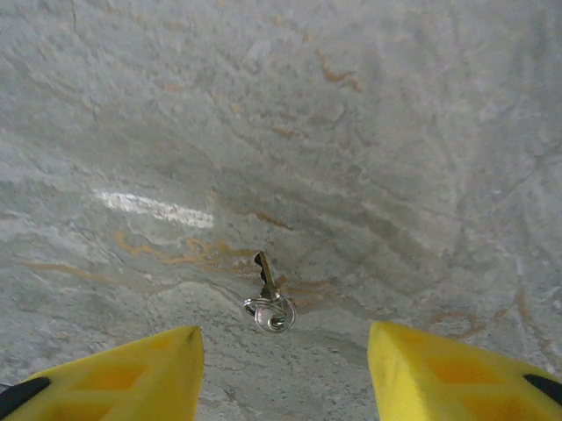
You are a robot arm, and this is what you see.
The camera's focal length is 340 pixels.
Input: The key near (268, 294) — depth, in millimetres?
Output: The depth of the key near (268, 294) is 116 millimetres.
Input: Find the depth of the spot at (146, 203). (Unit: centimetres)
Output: From where the picture was taken, the spot at (146, 203) is about 11 centimetres away.
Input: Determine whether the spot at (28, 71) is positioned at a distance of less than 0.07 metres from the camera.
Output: no
